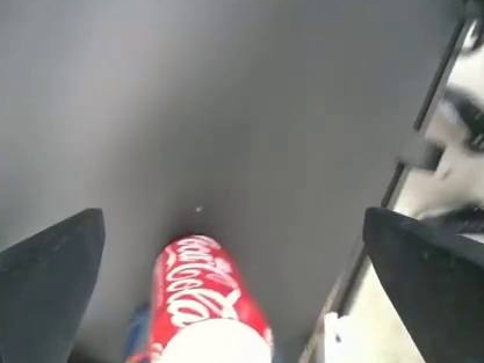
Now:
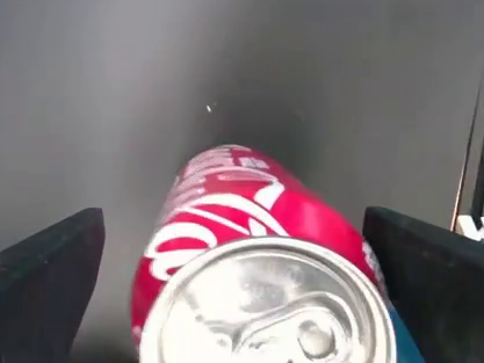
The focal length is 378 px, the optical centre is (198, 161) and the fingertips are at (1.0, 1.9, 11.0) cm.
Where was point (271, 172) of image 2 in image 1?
[233, 277]
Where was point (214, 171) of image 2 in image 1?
[201, 266]
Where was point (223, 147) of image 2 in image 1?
[203, 240]
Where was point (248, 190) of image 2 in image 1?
[223, 291]
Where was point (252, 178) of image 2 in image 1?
[224, 282]
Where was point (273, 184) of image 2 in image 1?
[235, 290]
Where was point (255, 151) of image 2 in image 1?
[223, 251]
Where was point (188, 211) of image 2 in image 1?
[189, 297]
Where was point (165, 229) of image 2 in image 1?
[175, 298]
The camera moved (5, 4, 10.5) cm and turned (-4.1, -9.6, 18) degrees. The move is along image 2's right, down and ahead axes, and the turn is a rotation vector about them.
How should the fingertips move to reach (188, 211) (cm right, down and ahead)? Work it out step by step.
In image 1: (189, 297)
Lens distortion: small
With the camera's turn undone = (189, 297) rotated by (4.1, 9.6, -18) degrees = (290, 256)
Disparity in x = 290 - 188 = 102 px
Pixels from centre = 290 - 198 = 92 px
Depth = (focal length · move right - pixels from centre · move ahead) / disparity = (378 · 5 - 92 · 10.5) / 102 = (1890 - 966) / 102 = 924 / 102 = 9.1 cm
Right of the camera = (x - centre x) · depth / focal length = (188 - 198) · 9.1 / 378 = -0.2 cm
Down from the camera = (y - centre y) · depth / focal length = (211 - 161) · 9.1 / 378 = 1.2 cm
Offset = (right, down, depth) - fingertips = (-0.2, 1.2, 9.1) - (1.0, 1.9, 11.0) = (-1.2, -0.7, -1.9) cm
Between the fingers? maybe
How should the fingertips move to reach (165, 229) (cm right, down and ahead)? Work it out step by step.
In image 1: (175, 298)
Lens distortion: small
With the camera's turn undone = (175, 298) rotated by (4.1, 9.6, -18) degrees = (276, 261)
Disparity in x = 276 - 165 = 111 px
Pixels from centre = 276 - 198 = 78 px
Depth = (focal length · move right - pixels from centre · move ahead) / disparity = (378 · 5 - 78 · 10.5) / 111 = (1890 - 819) / 111 = 1071 / 111 = 9.6 cm
Right of the camera = (x - centre x) · depth / focal length = (165 - 198) · 9.6 / 378 = -0.8 cm
Down from the camera = (y - centre y) · depth / focal length = (229 - 161) · 9.6 / 378 = 1.7 cm
Offset = (right, down, depth) - fingertips = (-0.8, 1.7, 9.6) - (1.0, 1.9, 11.0) = (-1.8, -0.2, -1.4) cm
Between the fingers? yes
